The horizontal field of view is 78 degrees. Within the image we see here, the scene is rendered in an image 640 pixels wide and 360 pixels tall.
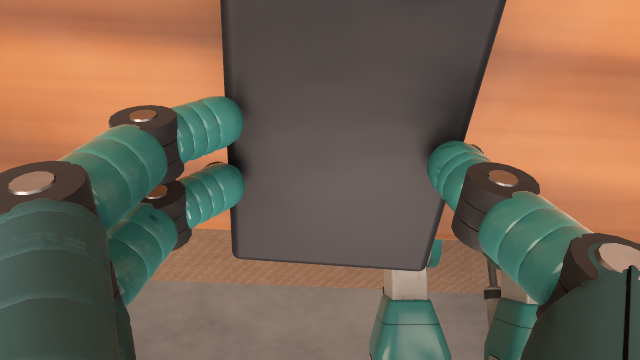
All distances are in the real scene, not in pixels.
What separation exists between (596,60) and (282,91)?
0.494 feet

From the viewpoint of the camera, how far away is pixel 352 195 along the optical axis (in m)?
0.14

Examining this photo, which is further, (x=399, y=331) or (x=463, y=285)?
(x=463, y=285)

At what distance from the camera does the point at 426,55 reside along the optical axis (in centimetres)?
11.6

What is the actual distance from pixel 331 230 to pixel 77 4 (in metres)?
0.14

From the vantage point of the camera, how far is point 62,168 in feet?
0.25

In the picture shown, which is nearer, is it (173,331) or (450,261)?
(450,261)

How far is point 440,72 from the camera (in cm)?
11.8

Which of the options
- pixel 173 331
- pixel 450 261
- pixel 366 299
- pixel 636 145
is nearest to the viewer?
pixel 636 145

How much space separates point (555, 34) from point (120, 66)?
0.639 ft

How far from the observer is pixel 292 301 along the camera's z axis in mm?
1314

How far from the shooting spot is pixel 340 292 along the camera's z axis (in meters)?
1.29

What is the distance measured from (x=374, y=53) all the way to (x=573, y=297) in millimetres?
79

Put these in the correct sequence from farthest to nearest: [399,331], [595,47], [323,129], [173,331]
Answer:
[173,331] → [399,331] → [595,47] → [323,129]

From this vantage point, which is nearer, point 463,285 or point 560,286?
point 560,286

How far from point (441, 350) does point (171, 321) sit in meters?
1.09

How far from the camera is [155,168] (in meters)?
0.09

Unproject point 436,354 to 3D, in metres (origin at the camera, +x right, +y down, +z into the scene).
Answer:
(0.162, 0.243, 0.552)

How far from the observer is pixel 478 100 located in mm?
189

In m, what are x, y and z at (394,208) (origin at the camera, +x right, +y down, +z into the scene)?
(0.027, 0.010, 0.144)

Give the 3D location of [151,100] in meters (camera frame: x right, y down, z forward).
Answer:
(-0.081, -0.038, 0.190)

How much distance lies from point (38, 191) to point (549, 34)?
19.4 centimetres

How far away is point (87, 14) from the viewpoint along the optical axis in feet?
0.56
